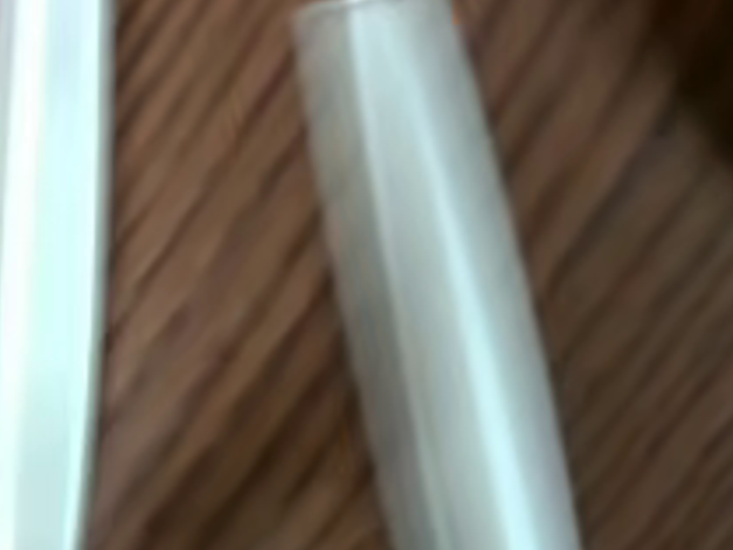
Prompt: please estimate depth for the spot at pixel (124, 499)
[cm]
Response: 9.8 cm

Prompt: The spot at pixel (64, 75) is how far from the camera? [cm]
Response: 9.5 cm

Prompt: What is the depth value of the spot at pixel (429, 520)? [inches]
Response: 3.8 in

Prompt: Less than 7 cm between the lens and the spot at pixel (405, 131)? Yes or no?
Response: no

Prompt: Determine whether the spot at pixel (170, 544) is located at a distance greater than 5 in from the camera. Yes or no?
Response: no

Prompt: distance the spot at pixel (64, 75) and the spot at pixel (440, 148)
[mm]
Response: 32 mm

